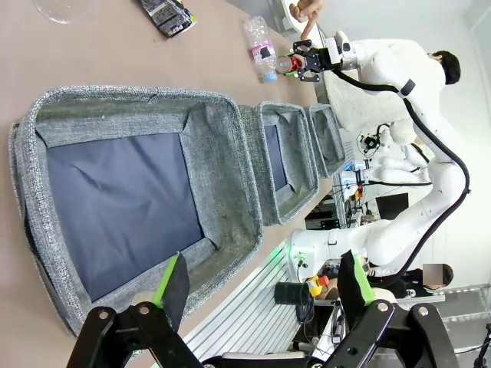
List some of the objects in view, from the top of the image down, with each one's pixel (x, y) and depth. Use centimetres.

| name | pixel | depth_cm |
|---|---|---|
| clear plastic bottle | [256, 29] | 60.5 |
| gray fabric basket | [209, 128] | 39.6 |
| gray fabric basket | [329, 153] | 100.9 |
| gray fabric basket | [281, 206] | 63.3 |
| black monitor | [389, 207] | 263.7 |
| yellow and red object | [316, 284] | 107.1 |
| black cylindrical container | [285, 293] | 89.7 |

